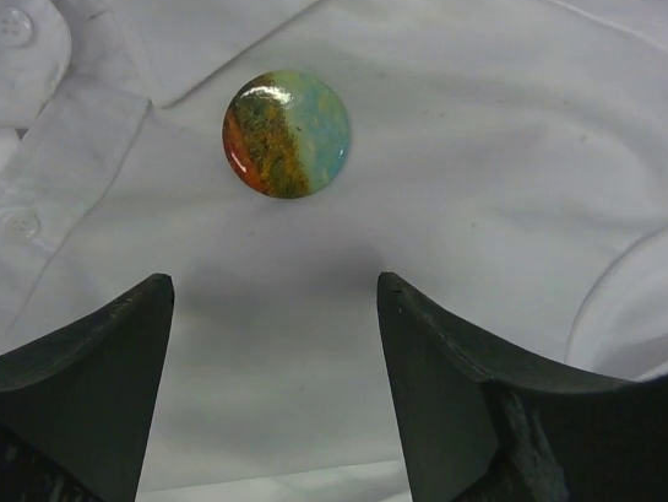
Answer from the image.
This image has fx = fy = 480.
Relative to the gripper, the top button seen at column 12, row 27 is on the left.
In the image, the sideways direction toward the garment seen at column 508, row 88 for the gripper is right.
